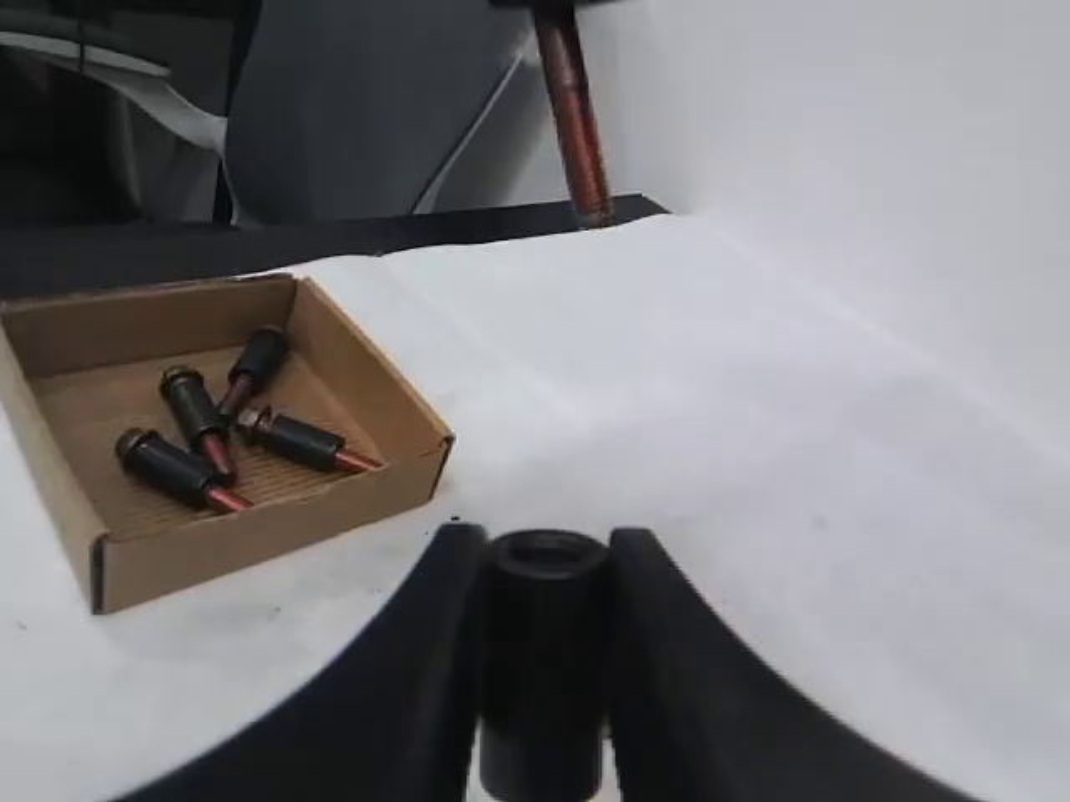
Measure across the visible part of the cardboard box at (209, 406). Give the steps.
Real span ≈ 15.8 cm
Edges: (32, 468), (375, 349)
Span in pixels = √((375 − 32)² + (468 − 349)²) = 363 px
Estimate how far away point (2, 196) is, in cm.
178.4
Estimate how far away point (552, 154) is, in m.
0.978
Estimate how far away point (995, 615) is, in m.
0.449
